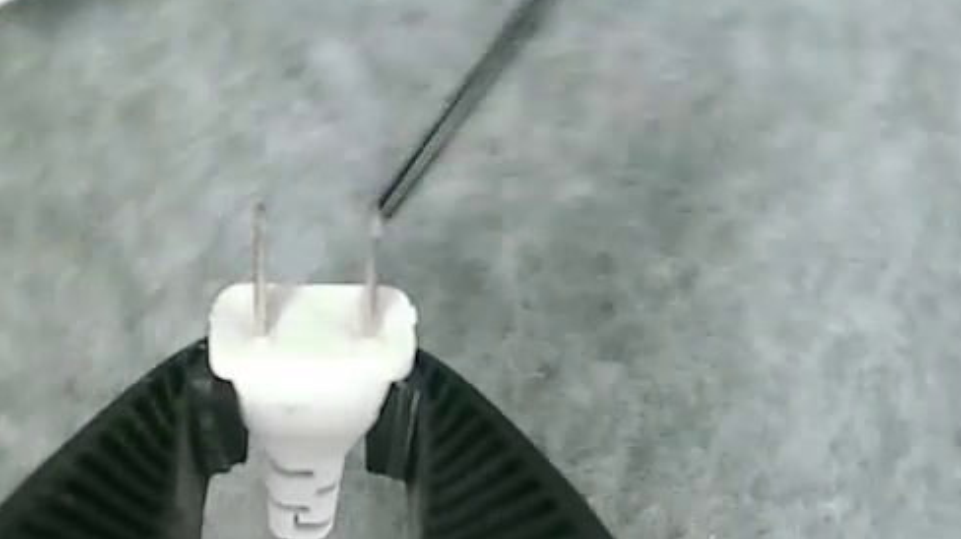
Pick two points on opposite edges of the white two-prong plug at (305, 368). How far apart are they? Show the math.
Physical span ≈ 2.4 cm
Endpoints: (209, 324), (381, 403)
Span in the image = √((381 - 209)² + (403 - 324)²) = 189 px
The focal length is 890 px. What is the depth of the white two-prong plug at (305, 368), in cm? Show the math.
Depth = focal length × physical span / span in the image = 890 × 2.4 / 189 = 11.3 cm
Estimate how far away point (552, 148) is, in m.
0.170
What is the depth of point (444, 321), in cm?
17.7
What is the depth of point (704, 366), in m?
0.194
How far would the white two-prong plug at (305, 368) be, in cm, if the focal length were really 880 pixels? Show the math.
Depth = focal length × physical span / span in the image = 880 × 2.4 / 189 = 11.2 cm
